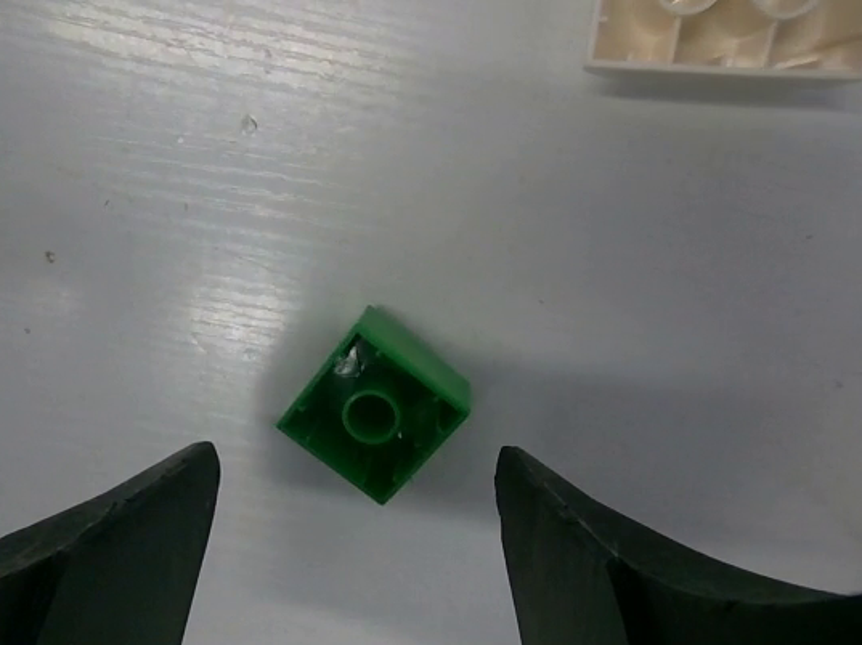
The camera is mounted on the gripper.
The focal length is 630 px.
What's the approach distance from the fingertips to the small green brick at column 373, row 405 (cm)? 0.9 centimeters
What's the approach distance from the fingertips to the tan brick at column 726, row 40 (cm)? 3.0 centimeters
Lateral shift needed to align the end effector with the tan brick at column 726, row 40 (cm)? Right: 6.4 centimeters
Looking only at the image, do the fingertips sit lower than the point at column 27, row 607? No
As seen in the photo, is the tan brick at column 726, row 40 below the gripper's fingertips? No
